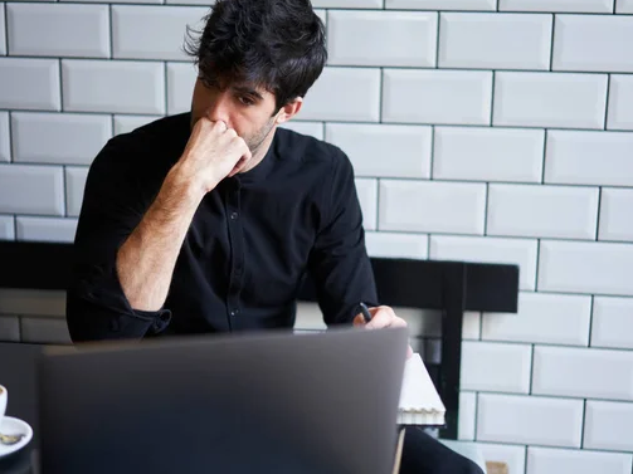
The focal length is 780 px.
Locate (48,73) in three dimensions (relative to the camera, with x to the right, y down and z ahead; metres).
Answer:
(-0.65, -0.40, 1.89)

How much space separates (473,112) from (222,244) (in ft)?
2.17

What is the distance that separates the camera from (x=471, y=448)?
179 centimetres

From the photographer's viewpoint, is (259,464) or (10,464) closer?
(259,464)

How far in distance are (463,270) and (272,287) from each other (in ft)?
1.55

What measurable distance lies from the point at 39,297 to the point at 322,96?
90cm

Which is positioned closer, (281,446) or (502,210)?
(281,446)

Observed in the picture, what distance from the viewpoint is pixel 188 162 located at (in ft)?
4.52

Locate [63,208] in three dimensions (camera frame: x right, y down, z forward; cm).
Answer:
(-63, -7, 194)

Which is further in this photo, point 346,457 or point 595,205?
point 595,205

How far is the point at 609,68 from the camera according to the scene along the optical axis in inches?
69.3

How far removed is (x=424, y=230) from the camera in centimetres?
186

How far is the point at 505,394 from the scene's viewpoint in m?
1.92

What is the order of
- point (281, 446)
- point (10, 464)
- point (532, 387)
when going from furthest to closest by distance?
point (532, 387) > point (10, 464) > point (281, 446)

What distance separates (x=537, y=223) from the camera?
183cm

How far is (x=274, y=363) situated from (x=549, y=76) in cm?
136

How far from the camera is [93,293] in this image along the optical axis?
1.32 metres

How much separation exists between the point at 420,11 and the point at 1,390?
4.04 feet

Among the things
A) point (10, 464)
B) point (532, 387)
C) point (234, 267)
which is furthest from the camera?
point (532, 387)

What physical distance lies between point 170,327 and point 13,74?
79 centimetres

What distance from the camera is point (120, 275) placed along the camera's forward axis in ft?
4.36

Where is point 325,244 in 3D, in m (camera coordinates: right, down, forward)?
(0.02, 0.02, 1.69)

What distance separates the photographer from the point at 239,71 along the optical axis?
1401 millimetres
